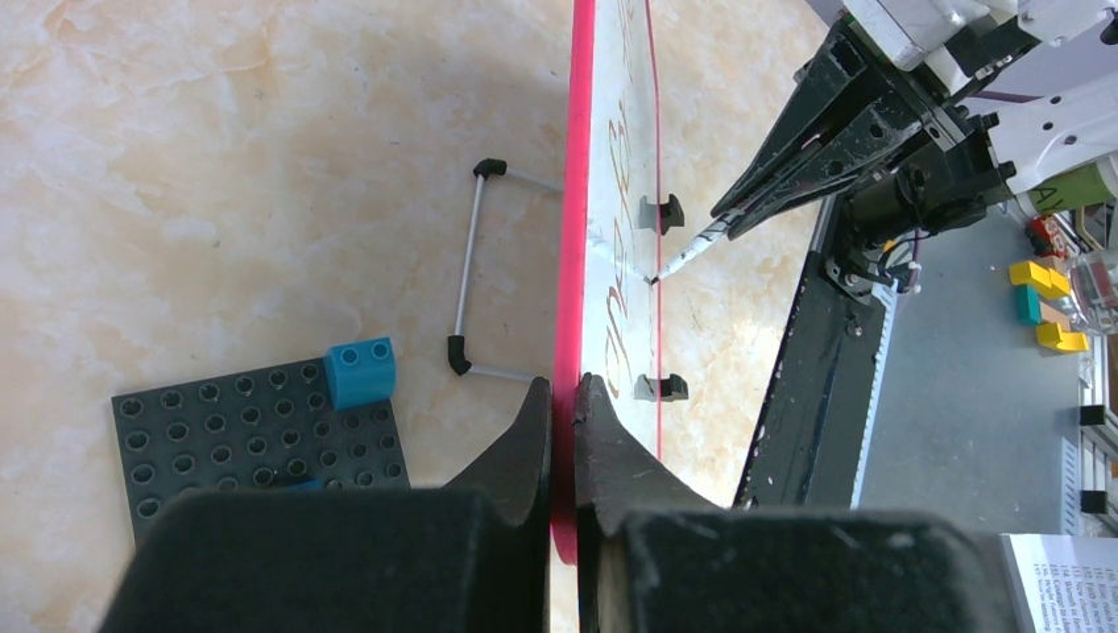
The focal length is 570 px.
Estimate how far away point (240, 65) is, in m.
0.345
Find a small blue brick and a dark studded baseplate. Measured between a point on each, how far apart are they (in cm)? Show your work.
Small blue brick: pixel (359, 363), depth ≈ 29.8 cm
Dark studded baseplate: pixel (239, 431), depth ≈ 29.0 cm
Gap in the image plane ≈ 6.9 cm
Depth gap = 29.8 − 29.0 = 0.8 cm
Total distance = √(gap in the image plane² + depth gap²) = √(6.9² + 0.8²) = 6.9 cm
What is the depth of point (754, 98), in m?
0.593
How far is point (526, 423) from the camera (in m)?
0.111
